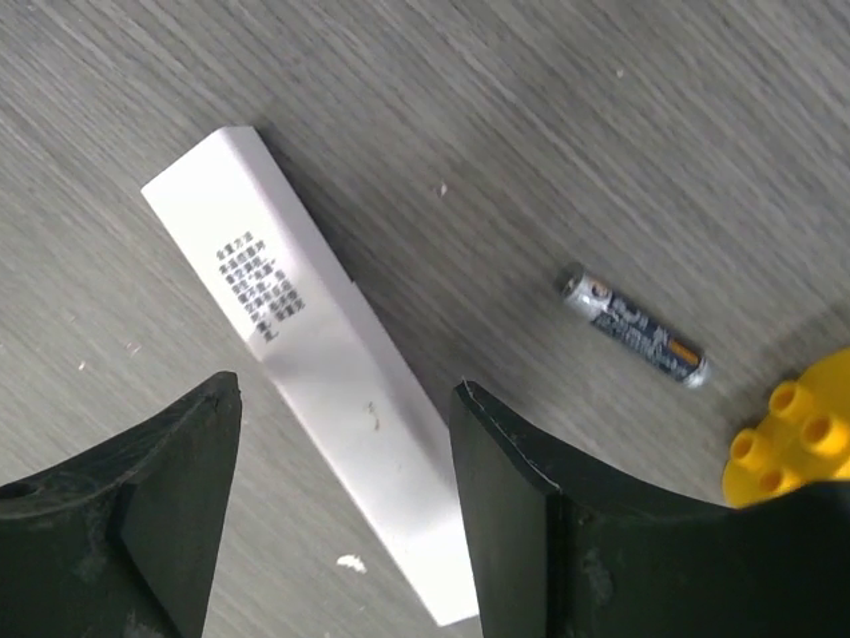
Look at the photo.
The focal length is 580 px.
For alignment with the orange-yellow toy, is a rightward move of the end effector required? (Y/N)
Y.
